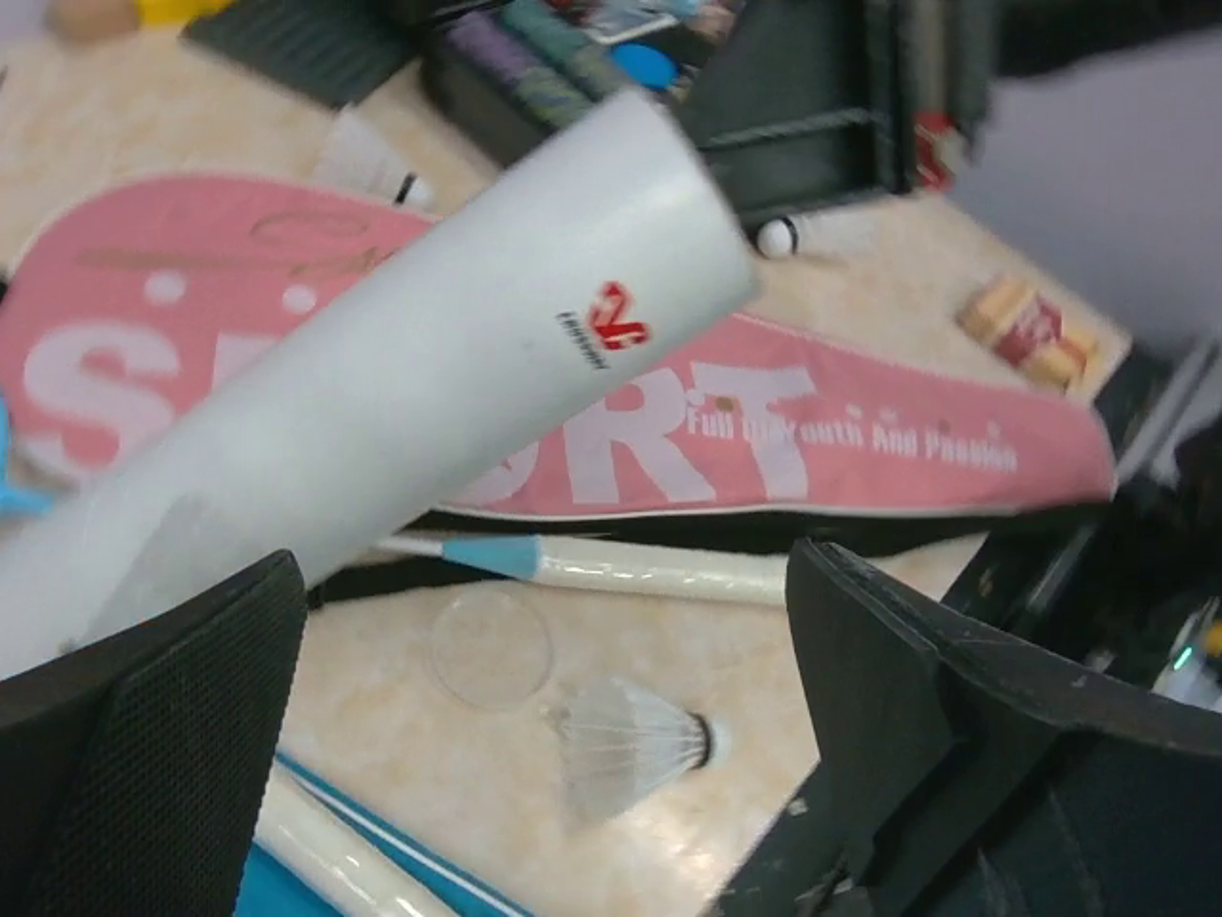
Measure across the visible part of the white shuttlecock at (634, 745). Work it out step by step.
Real size: about 5.3 cm
Edge pixels: (600, 681), (656, 787)
Size in the image = sqrt((656 - 600)^2 + (787 - 681)^2) = 120 px
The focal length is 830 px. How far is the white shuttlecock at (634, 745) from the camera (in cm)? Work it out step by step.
Depth = focal length * real size / size in the image = 830 * 5.3 / 120 = 36.7 cm
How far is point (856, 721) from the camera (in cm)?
10.6
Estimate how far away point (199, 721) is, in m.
0.099
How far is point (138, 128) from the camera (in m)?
0.554
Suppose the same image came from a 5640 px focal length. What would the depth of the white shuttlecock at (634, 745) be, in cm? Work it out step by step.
Depth = focal length * real size / size in the image = 5640 * 5.3 / 120 = 249.1 cm
